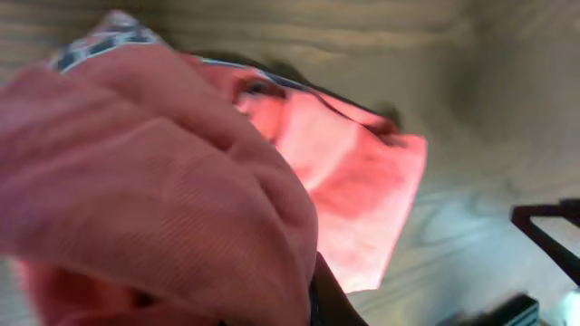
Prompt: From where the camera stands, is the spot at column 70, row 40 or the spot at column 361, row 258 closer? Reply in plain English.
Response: Between the spot at column 361, row 258 and the spot at column 70, row 40, the nearer to the camera turns out to be the spot at column 70, row 40.

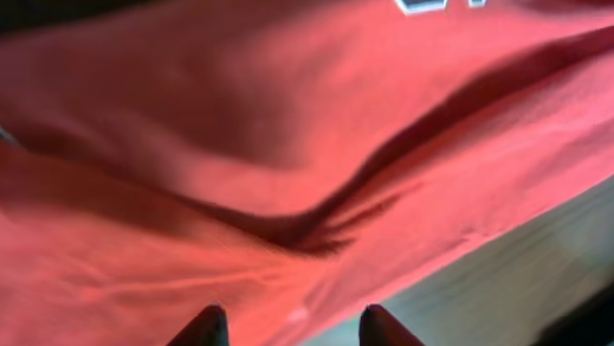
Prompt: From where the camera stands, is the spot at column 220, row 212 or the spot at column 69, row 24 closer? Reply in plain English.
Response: Between the spot at column 69, row 24 and the spot at column 220, row 212, the nearer to the camera turns out to be the spot at column 69, row 24.

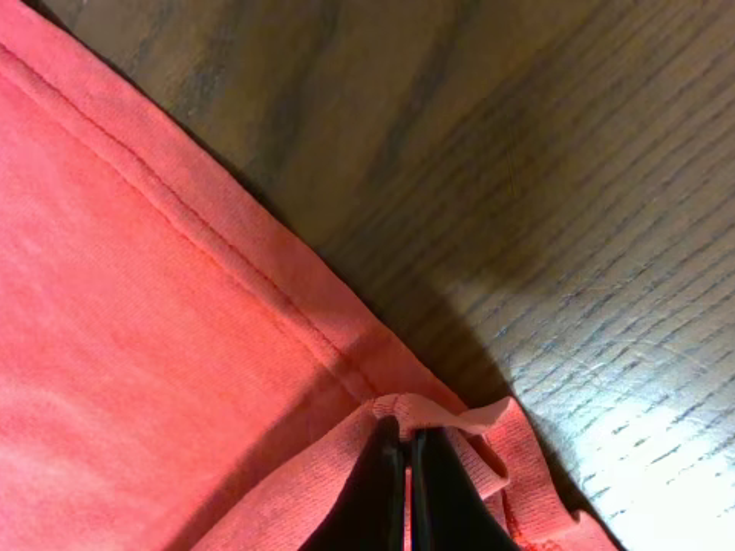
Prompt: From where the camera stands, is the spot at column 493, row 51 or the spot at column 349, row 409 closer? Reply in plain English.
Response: Between the spot at column 349, row 409 and the spot at column 493, row 51, the nearer to the camera turns out to be the spot at column 493, row 51.

